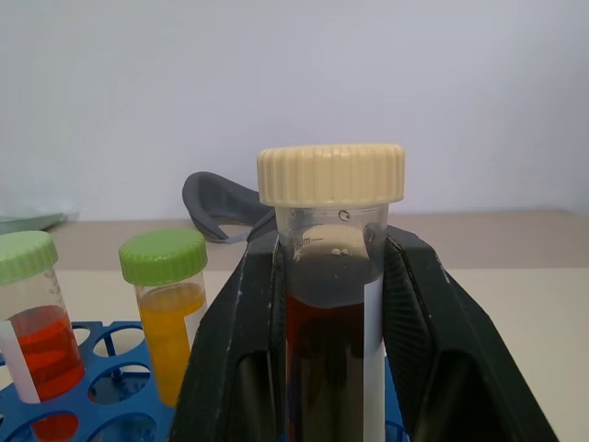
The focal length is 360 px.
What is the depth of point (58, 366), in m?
0.17
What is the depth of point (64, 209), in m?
0.62
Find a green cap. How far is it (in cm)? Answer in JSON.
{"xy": [162, 257], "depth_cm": 14.9}
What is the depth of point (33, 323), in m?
0.16
